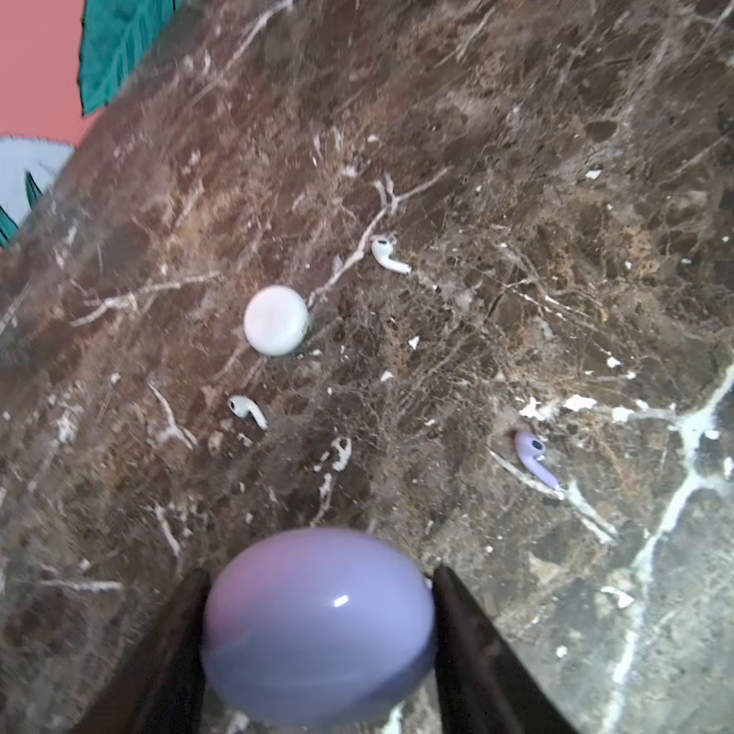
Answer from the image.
How much is the width of the closed white case at 277,319? [centimeters] A rough figure will do. Format: JSON
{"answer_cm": 5}
Could you tell me how far apart the closed white case at 277,319 and the lilac earbud at 534,460 really are? [centimeters] A rough figure will do. Format: JSON
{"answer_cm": 18}
Which of the two, the tabletop at 635,191 or the lilac case at 320,634, is further from the camera? Format: JSON
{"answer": "tabletop"}
